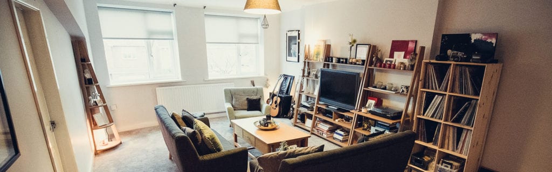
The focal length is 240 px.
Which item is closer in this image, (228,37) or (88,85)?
(88,85)

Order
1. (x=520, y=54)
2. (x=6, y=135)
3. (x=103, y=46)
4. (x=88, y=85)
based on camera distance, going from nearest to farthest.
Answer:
(x=6, y=135) < (x=520, y=54) < (x=88, y=85) < (x=103, y=46)

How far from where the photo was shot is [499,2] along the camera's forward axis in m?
2.28

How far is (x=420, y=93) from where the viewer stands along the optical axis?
2645mm

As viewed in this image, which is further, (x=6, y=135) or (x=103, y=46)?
(x=103, y=46)

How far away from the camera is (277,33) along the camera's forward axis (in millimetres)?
5359

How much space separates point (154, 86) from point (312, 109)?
9.53ft

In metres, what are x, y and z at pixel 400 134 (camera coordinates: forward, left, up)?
(2.04, -1.07, -0.42)

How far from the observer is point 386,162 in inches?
80.2

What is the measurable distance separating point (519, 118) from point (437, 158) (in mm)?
820

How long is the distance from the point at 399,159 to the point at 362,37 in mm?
1930

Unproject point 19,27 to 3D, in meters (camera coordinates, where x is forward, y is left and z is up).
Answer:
(1.49, 1.60, 0.37)

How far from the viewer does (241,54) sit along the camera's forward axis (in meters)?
5.30

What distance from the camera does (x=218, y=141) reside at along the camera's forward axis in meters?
2.37

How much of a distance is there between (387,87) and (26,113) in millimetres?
3436

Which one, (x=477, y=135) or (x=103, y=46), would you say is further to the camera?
(x=103, y=46)

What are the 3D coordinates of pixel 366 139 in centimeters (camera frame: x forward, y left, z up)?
(222, -84, -50)

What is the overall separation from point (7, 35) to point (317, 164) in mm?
1970

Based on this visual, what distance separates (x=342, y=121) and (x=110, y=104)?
3873mm

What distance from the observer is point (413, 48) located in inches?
113

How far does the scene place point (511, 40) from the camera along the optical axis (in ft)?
7.40

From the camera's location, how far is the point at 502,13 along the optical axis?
2268 mm

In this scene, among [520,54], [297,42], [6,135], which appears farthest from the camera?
[297,42]
